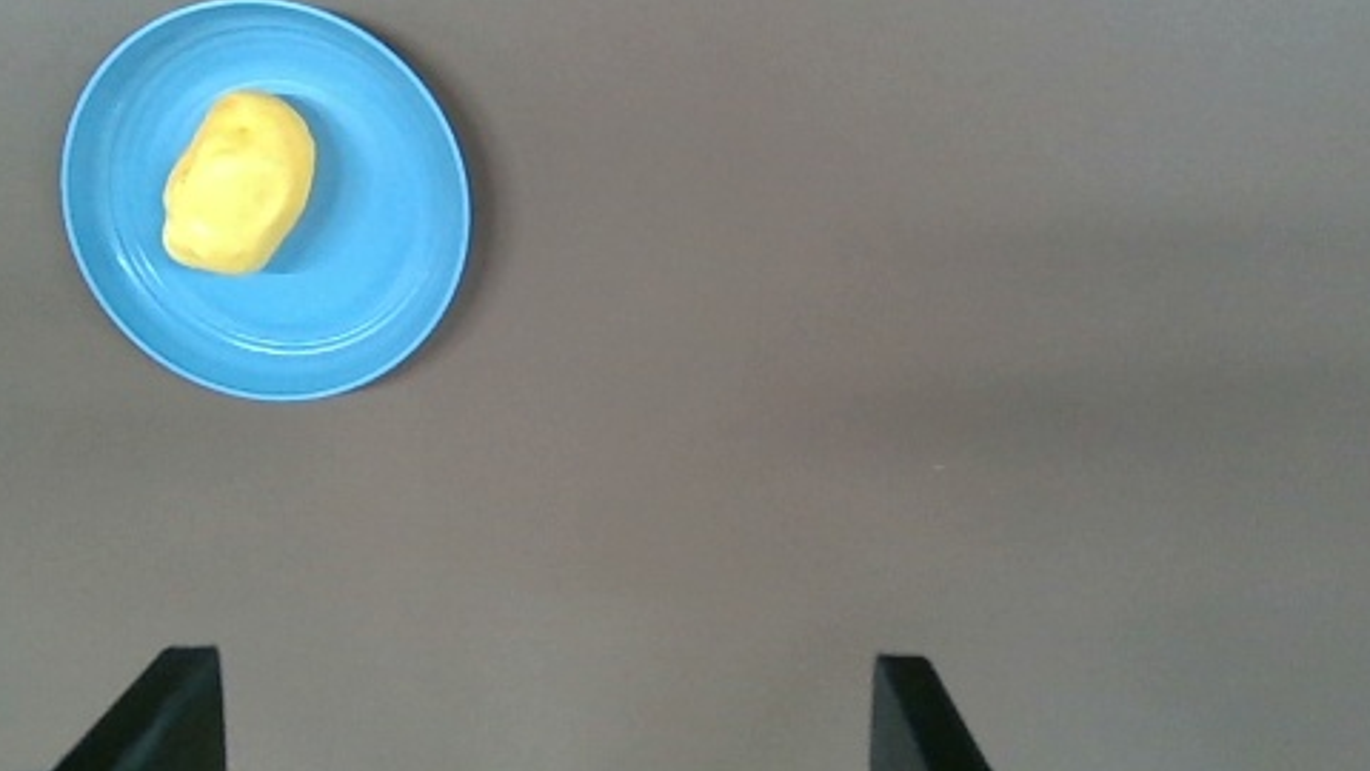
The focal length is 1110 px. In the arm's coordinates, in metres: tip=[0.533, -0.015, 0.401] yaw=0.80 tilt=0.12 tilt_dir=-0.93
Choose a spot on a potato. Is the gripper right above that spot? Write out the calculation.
Potato: pixel (241, 181)
Going straight down, the gripper lands at: (617, 210)
Error right in the picture: about -0.169 m
Error up in the picture: about 0.024 m
Picture right, in the arm's axes = (cos(yaw), sin(yaw)) = (cos(0.80), sin(0.80)) = (0.697, 0.717)
Picture up, in the arm's axes = (-sin(yaw), cos(yaw)) = (-0.717, 0.697)
Move = error right * picture right + error up * picture up = -0.169 * (0.697, 0.717) + 0.024 * (-0.717, 0.697) = (-0.135, -0.104) m
Target = tip + move = (0.533, -0.015) + (-0.135, -0.104) = (0.398, -0.119) m
Distance to move = sqrt((-0.135)^2 + (-0.104)^2) = 0.170 m
Lined up (within 0.02 m)? 0.170 >= 0.02, so no
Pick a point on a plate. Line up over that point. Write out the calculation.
Plate: pixel (392, 229)
Going straight down, the gripper lands at: (617, 210)
Error right in the picture: about -0.111 m
Error up in the picture: about -0.008 m
Picture right, in the arm's axes = (cos(yaw), sin(yaw)) = (cos(0.80), sin(0.80)) = (0.697, 0.717)
Picture up, in the arm's axes = (-sin(yaw), cos(yaw)) = (-0.717, 0.697)
Move = error right * picture right + error up * picture up = -0.111 * (0.697, 0.717) + (-0.008) * (-0.717, 0.697) = (-0.072, -0.085) m
Target = tip + move = (0.533, -0.015) + (-0.072, -0.085) = (0.461, -0.100) m
Distance to move = sqrt((-0.072)^2 + (-0.085)^2) = 0.111 m
Lined up before the move (within 0.02 m)? 0.111 >= 0.02, so no
